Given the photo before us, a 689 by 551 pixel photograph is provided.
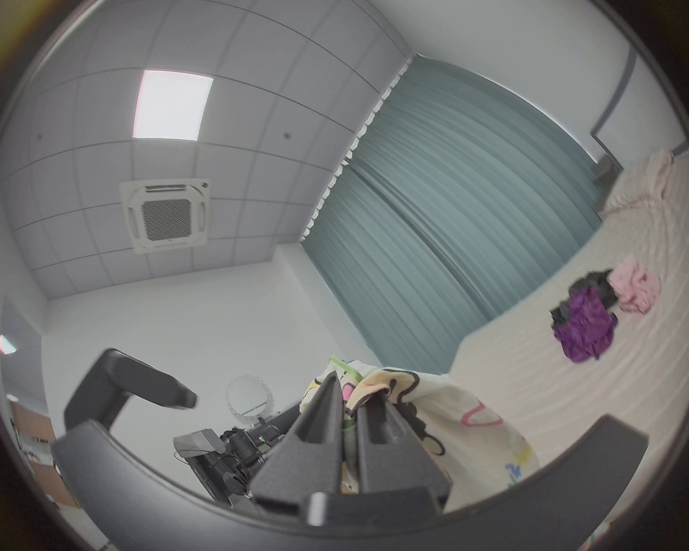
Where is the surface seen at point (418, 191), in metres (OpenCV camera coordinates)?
(0.771, -0.878, 1.746)

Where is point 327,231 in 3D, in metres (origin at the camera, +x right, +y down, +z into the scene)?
(-0.246, -0.662, 2.755)

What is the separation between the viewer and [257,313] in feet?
7.99

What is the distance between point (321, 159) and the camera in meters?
2.13

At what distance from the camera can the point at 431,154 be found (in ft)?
5.15

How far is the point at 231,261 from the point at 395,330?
8.543 ft

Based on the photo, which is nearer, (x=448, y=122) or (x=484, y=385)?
(x=484, y=385)

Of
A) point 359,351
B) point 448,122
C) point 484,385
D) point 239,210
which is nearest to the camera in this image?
point 484,385

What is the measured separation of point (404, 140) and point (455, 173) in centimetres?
68.8

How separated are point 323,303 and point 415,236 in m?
1.55

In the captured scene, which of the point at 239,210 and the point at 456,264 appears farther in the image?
the point at 239,210

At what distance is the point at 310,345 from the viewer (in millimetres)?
2525

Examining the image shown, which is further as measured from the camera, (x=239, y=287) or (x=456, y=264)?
(x=239, y=287)

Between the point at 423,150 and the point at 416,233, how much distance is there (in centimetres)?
89.0

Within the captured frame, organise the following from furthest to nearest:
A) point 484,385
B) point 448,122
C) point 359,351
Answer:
point 359,351 > point 448,122 > point 484,385

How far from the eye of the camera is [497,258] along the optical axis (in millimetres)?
1361

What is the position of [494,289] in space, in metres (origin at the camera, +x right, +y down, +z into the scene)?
(1.370, 0.122, 1.404)

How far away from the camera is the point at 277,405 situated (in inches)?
71.03

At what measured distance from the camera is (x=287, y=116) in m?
1.45

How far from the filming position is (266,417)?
1.66m

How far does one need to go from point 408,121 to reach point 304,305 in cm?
268.9

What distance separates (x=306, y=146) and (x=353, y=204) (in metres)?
0.93

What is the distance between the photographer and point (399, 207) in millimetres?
1921
